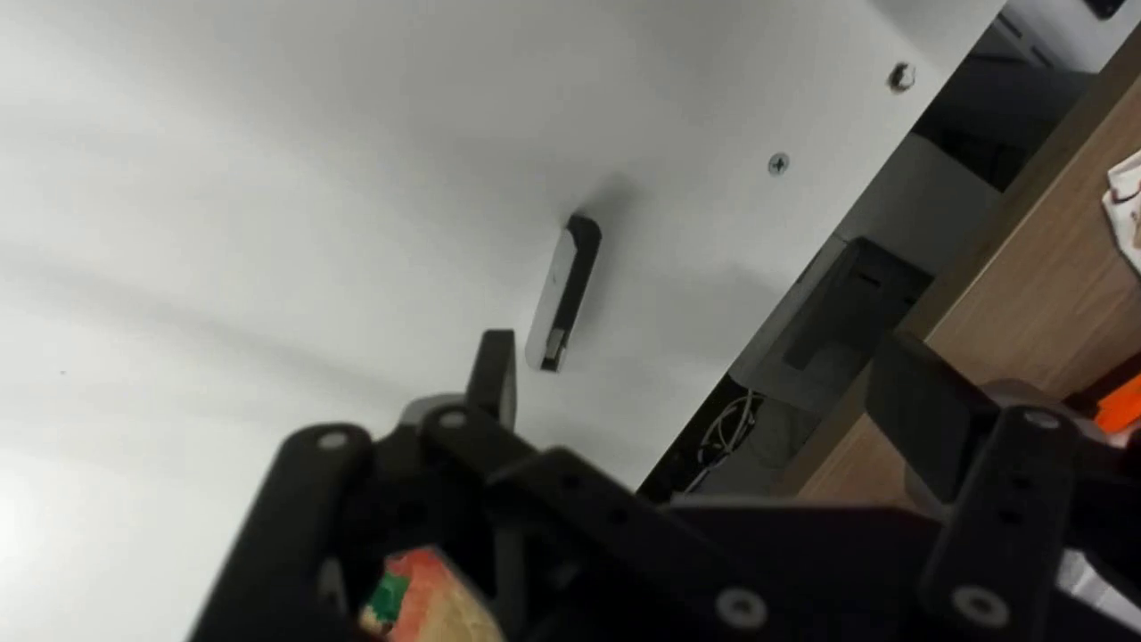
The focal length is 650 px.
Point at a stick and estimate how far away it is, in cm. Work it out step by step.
Location: (564, 288)
Opposite edges: (538, 369), (588, 217)
Apparent size = sqrt((588 - 538)^2 + (369 - 217)^2) = 160 px
Actual size ≈ 5.6 cm
Depth = focal length * actual size / apparent size = 650 * 5.6 / 160 = 22.7 cm
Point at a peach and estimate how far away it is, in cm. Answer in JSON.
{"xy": [436, 601], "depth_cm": 22.0}
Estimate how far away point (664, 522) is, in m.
0.081
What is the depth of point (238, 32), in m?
0.167
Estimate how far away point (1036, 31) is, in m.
0.629
